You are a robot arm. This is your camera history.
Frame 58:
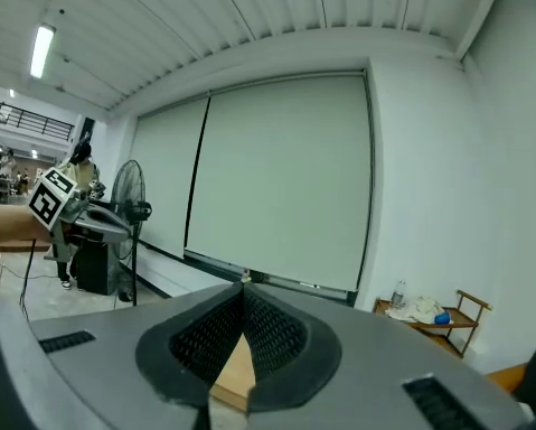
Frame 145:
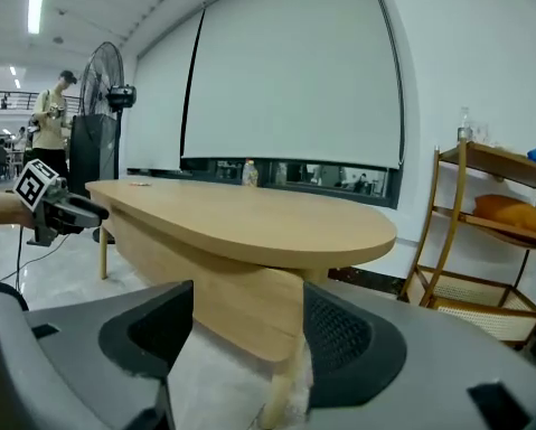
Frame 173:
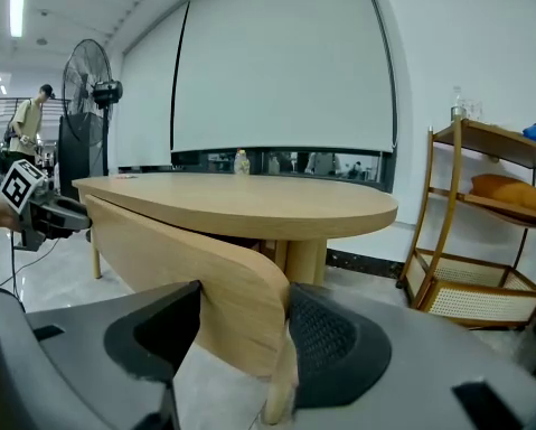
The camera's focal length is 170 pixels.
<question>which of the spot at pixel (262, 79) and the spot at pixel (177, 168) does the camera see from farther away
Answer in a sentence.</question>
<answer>The spot at pixel (177, 168) is more distant.</answer>
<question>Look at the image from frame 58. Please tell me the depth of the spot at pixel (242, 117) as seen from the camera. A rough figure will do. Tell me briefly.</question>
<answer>5 feet, roughly.</answer>
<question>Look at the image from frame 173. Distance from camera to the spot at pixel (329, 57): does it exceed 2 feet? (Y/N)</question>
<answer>Y</answer>
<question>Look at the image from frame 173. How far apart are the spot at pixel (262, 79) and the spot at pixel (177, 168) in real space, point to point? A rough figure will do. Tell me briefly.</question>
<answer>Looks like 4 feet.</answer>
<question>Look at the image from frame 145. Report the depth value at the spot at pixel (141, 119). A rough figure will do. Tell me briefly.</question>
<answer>Around 6 feet.</answer>
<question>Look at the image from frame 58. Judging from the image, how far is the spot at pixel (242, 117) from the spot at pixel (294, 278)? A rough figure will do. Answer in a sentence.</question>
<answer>I'd say 5 feet.</answer>
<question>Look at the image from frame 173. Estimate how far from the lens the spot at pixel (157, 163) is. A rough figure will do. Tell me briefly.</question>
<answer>Roughly 5 feet from the viewpoint.</answer>
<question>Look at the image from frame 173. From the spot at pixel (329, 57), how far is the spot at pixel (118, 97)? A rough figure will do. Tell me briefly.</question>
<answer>approx 5 feet</answer>
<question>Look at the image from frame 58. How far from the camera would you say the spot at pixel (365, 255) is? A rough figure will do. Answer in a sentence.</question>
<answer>Its depth is about 4 feet.</answer>
